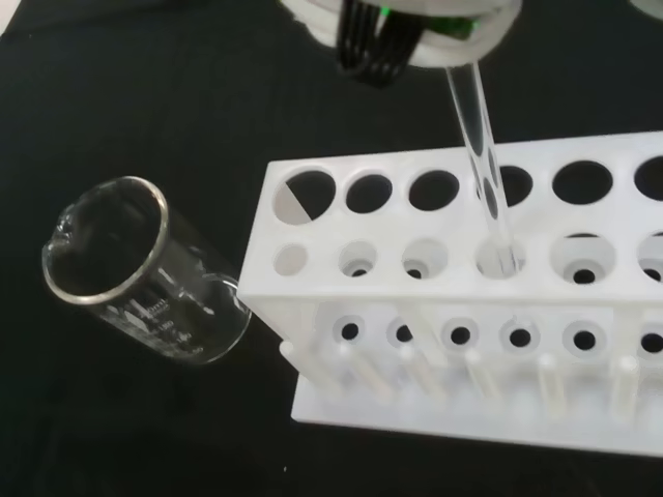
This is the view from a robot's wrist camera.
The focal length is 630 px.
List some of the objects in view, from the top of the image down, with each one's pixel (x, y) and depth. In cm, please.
- glass beaker: [119, 253]; 34.5 cm
- white test tube rack: [380, 282]; 25.1 cm

